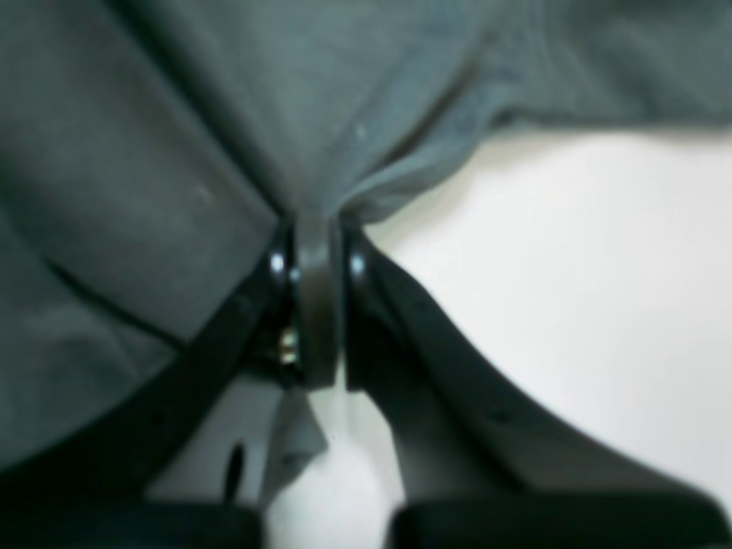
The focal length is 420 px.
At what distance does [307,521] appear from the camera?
0.130 m

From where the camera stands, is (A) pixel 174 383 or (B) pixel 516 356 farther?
(B) pixel 516 356

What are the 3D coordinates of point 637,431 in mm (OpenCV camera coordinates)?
(94, 54, 152)

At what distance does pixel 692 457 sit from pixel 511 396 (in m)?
0.143

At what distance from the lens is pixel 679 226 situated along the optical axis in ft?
0.482

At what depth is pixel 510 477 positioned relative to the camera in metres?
0.051

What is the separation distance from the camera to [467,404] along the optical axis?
6.1 centimetres

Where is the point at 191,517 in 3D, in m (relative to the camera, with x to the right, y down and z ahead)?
(-0.016, 0.022, 0.037)

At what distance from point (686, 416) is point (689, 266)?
0.054 meters

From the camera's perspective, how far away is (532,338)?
0.456 ft

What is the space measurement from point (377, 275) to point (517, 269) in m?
0.066

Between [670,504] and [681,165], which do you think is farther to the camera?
[681,165]

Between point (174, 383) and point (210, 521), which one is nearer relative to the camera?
point (210, 521)

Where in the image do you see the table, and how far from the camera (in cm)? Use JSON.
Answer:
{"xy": [606, 266], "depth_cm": 14.2}

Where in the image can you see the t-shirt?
[73,153]

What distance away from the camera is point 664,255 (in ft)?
0.481

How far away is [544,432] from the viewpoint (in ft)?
0.188

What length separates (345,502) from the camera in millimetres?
132

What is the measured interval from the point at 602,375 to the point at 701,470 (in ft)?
0.192
